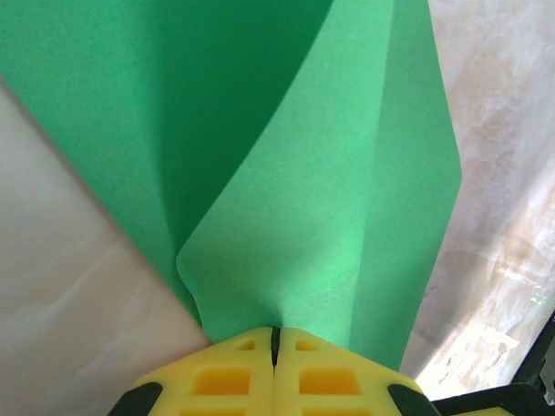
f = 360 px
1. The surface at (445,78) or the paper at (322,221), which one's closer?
the paper at (322,221)
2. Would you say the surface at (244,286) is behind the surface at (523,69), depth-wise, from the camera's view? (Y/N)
N
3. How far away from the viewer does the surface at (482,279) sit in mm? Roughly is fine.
roughly 187 mm
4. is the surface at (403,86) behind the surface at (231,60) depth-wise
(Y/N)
Y
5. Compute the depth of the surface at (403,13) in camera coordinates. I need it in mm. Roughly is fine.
roughly 89 mm
